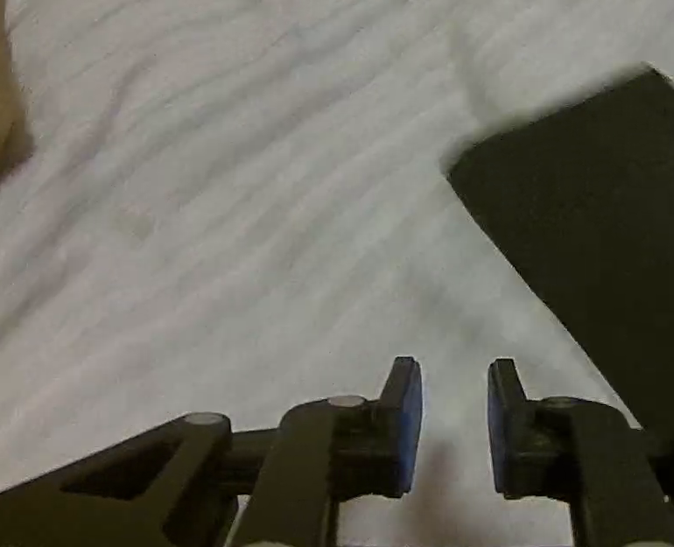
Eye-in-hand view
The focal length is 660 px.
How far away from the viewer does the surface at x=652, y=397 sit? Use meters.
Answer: 0.196
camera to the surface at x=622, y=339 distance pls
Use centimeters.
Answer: 20.8
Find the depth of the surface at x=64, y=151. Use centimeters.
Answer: 24.9
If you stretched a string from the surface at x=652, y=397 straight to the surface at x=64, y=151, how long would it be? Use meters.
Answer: 0.241
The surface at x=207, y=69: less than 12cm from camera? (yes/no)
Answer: No
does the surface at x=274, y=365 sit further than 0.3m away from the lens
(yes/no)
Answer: No
